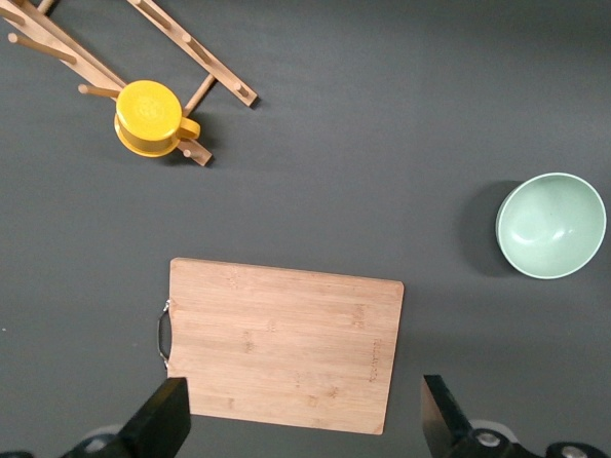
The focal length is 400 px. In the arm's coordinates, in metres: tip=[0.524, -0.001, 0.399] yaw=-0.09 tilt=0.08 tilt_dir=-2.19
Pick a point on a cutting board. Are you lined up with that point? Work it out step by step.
Cutting board: pixel (281, 346)
Spot straight below the gripper: (335, 250)
Gap right in the image ≈ -0.080 m
Gap up in the image ≈ -0.139 m
Image right, in the arm's axes = (cos(yaw), sin(yaw)) = (cos(-0.09), sin(-0.09)) = (0.996, -0.090)
Image up, in the arm's axes = (-sin(yaw), cos(yaw)) = (0.090, 0.996)
Move = gap right × image right + gap up × image up = -0.080 × (0.996, -0.090) + (-0.139) × (0.090, 0.996) = (-0.092, -0.131) m
Goal = tip + move = (0.524, -0.001) + (-0.092, -0.131) = (0.432, -0.132) m
Length of the move = √((-0.092)² + (-0.131)²) = 0.160 m
Lined up (within 0.02 m)? 0.160 ≥ 0.02, so no
